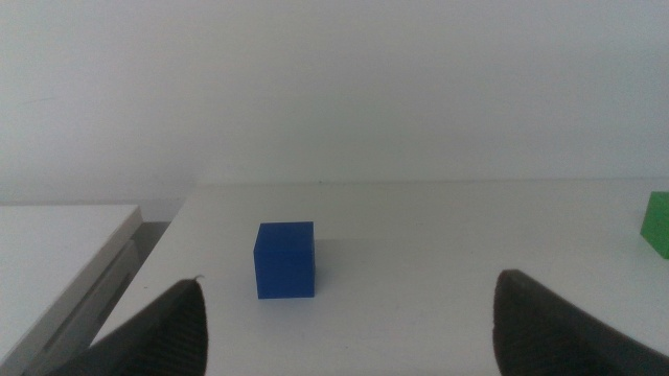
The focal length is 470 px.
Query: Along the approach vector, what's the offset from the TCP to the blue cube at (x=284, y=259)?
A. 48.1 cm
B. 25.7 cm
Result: B.
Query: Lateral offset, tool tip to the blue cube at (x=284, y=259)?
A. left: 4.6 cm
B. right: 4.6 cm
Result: A.
